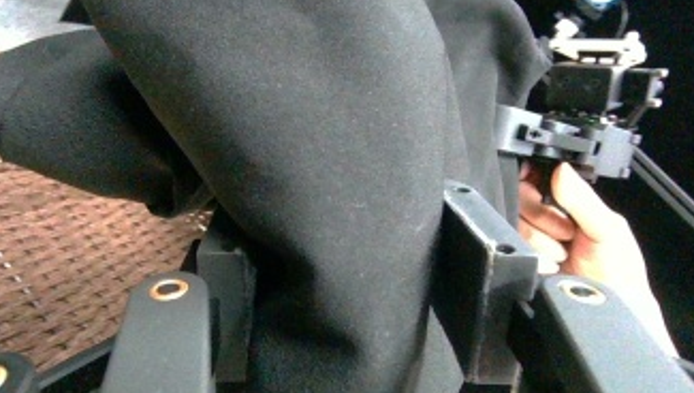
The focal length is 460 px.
### Who's farther from the camera here, the spot at pixel (71, 278) or the spot at pixel (359, 357)?
The spot at pixel (71, 278).

### What's the camera depth reading for the spot at pixel (364, 11)? Round it. Spell it out.
Seven centimetres.

### What distance is the fabric located at (323, 139) from the camera at? Round it. Spell it out.
Eight centimetres.

